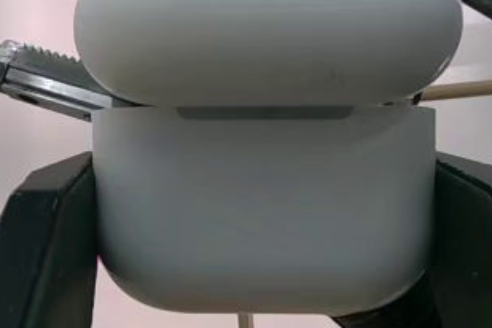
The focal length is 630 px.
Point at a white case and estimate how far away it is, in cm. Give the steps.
Pixel: (263, 220)
Opposite edges: (100, 213), (431, 209)
Apparent size = √((431 − 100)² + (213 − 209)²) = 331 px
Physical size ≈ 4.7 cm
Distance from the camera = focal length × physical size ÷ apparent size = 630 × 4.7 ÷ 331 = 8.9 cm
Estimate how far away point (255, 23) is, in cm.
7.5
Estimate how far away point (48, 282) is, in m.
0.066
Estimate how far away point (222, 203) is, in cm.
8.7
